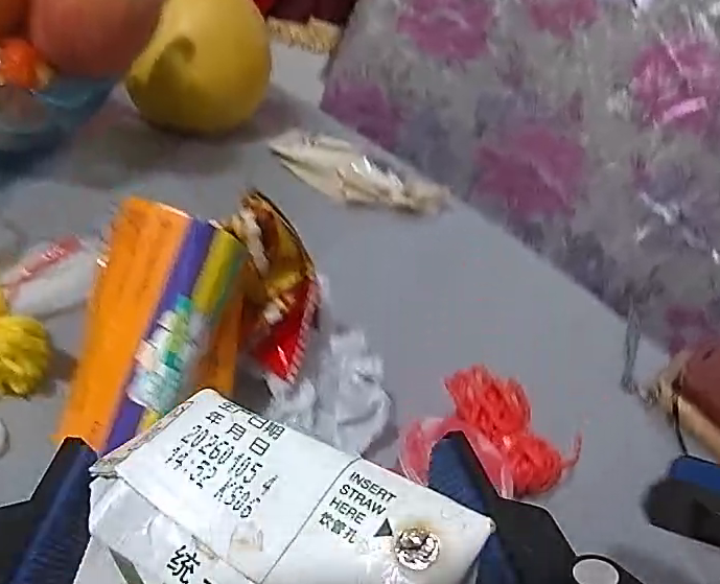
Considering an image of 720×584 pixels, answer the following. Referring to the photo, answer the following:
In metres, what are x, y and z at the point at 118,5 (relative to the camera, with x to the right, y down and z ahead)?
(-0.134, -0.165, 0.324)

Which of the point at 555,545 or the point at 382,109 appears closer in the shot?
the point at 555,545

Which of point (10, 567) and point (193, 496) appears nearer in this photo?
point (10, 567)

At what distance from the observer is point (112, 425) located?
0.22m

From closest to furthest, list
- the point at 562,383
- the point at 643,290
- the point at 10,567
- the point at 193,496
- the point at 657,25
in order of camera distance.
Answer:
the point at 10,567 < the point at 193,496 < the point at 562,383 < the point at 657,25 < the point at 643,290

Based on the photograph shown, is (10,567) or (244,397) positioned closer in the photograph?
(10,567)

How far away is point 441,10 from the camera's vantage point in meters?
0.68

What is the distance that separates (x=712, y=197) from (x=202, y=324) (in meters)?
0.55

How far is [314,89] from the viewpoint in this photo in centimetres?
82.5

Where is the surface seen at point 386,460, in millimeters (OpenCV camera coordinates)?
(14, 79, 297)

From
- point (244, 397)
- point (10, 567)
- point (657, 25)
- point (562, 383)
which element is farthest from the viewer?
point (657, 25)

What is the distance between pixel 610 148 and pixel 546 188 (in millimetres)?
87

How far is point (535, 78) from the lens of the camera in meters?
0.66

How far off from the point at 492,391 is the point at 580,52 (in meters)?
0.46

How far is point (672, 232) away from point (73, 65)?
56.8 cm

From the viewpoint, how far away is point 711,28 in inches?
20.98

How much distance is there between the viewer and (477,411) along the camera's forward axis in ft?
0.98

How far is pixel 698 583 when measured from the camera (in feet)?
0.99

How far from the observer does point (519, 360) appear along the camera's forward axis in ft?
1.36

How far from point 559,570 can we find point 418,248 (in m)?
0.42

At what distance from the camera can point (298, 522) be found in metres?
0.10

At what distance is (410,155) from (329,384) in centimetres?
52.0

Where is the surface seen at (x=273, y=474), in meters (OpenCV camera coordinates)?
(-0.014, 0.032, 0.107)
